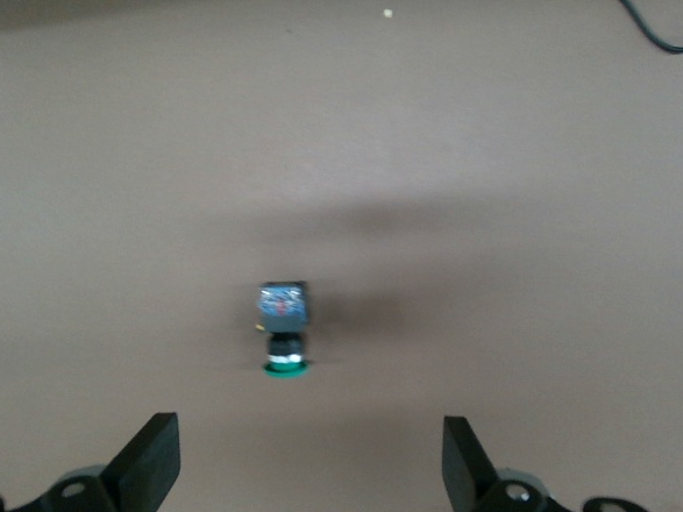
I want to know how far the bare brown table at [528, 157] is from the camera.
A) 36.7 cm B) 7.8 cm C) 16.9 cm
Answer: A
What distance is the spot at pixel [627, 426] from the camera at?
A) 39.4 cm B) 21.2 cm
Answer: A
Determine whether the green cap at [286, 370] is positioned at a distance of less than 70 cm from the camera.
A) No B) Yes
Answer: B
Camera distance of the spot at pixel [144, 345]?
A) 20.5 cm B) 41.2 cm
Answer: B
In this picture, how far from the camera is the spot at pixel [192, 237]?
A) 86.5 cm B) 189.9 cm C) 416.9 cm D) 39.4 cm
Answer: D
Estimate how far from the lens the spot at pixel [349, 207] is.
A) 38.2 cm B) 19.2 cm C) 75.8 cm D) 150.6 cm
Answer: A
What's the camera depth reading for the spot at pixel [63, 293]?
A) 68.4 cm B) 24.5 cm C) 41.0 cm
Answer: C
